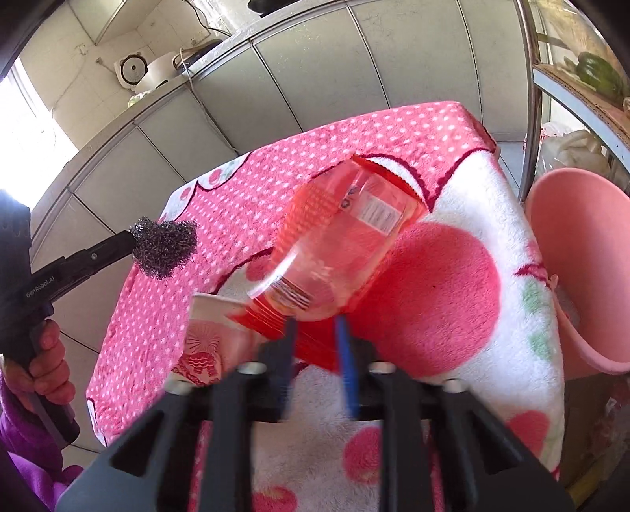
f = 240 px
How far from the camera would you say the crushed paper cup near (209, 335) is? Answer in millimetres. 135 mm
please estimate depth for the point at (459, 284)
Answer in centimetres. 12.4 cm
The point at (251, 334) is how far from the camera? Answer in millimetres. 136 mm
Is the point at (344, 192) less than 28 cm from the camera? Yes
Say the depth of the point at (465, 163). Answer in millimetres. 159 mm
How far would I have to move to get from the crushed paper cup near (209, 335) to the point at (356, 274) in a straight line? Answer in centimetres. 9.6 cm
